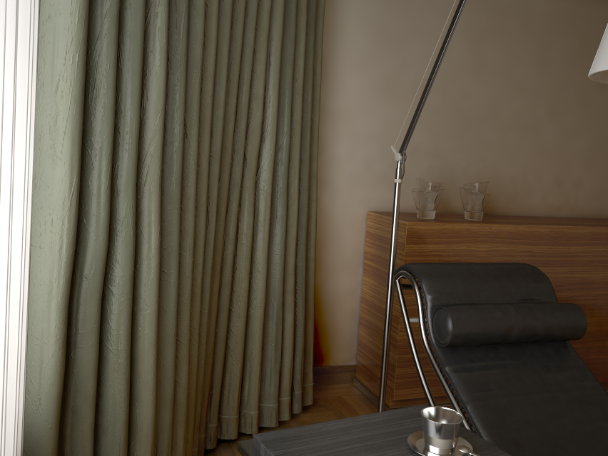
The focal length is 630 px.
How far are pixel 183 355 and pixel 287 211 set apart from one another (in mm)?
845

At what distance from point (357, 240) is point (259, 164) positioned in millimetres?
909

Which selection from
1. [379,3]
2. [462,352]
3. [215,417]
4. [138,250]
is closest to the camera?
[138,250]

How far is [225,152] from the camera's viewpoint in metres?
2.24

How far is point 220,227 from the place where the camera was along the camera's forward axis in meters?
2.28

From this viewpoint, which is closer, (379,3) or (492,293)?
(492,293)

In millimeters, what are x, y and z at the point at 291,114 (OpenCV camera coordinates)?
(-53, -478, 2632)

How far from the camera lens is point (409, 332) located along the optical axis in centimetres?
228

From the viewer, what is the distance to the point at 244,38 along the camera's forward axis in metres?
2.27

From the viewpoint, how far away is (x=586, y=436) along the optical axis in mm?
1966

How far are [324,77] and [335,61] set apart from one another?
0.10 m

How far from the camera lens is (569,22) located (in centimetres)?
347

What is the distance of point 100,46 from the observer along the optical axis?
1.58 metres

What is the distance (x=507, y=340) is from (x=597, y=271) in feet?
4.44

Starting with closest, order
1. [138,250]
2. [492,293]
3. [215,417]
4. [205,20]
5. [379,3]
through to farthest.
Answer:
[138,250] → [205,20] → [492,293] → [215,417] → [379,3]

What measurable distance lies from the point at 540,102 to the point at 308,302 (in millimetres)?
1766

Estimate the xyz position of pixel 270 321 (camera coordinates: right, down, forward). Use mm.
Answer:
(-138, 388, 2663)

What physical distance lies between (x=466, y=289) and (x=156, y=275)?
1.08 m

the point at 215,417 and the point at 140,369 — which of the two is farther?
the point at 215,417

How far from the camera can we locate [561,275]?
312cm

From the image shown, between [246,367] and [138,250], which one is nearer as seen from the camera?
[138,250]

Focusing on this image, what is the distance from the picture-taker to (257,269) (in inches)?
100

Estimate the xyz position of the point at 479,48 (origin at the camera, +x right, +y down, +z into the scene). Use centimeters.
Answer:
(94, -96, 330)
